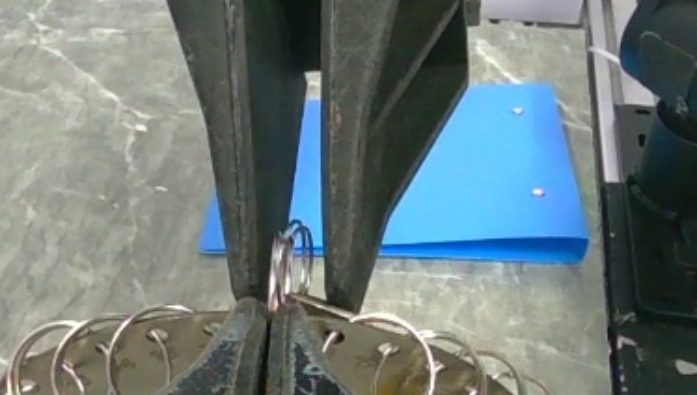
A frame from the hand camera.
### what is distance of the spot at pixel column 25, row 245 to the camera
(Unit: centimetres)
48.5 cm

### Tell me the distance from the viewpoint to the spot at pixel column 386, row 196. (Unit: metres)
0.175 m

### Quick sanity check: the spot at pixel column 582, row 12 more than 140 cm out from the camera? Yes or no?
no

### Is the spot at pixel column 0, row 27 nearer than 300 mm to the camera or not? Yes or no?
no

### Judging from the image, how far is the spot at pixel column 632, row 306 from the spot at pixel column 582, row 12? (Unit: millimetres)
375 mm

